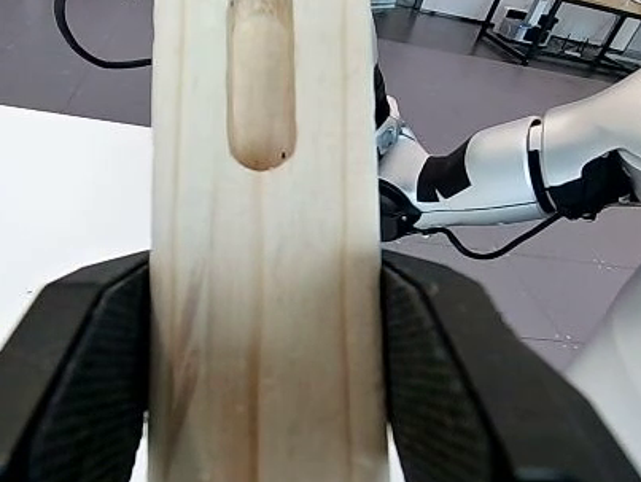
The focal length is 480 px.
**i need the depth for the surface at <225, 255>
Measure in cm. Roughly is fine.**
Roughly 8 cm.

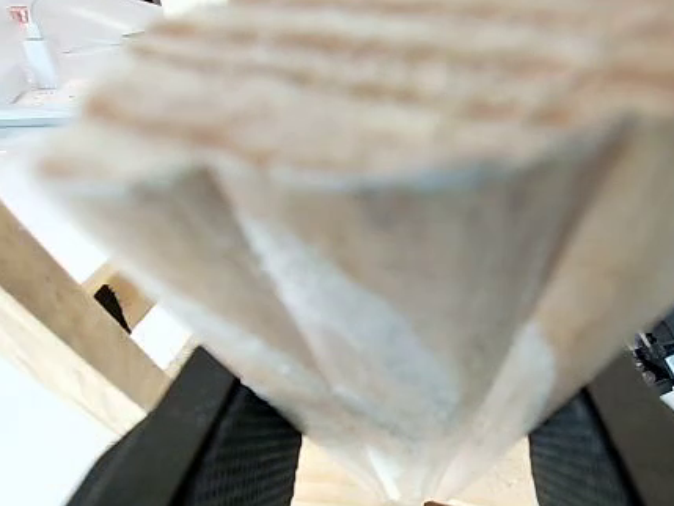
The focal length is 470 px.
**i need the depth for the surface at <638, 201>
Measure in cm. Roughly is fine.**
Roughly 4 cm.

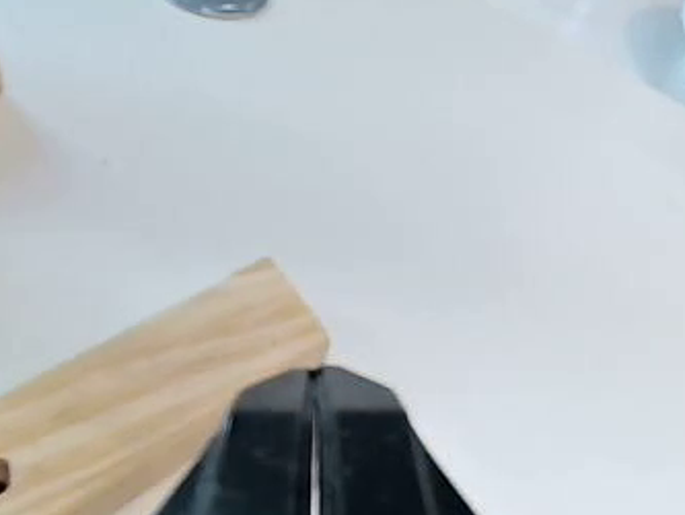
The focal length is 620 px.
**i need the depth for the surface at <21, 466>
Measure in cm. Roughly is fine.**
Roughly 13 cm.

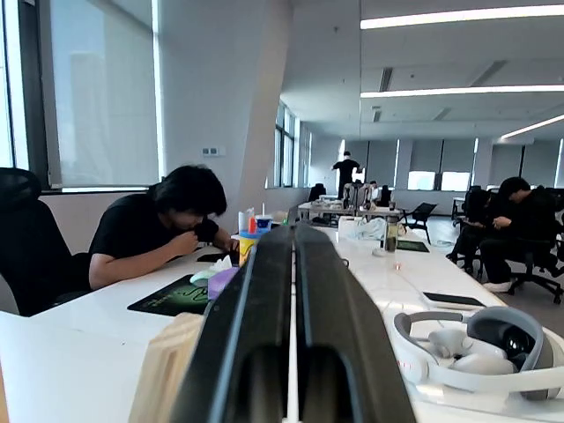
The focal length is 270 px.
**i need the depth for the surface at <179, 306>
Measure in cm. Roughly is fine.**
Roughly 70 cm.

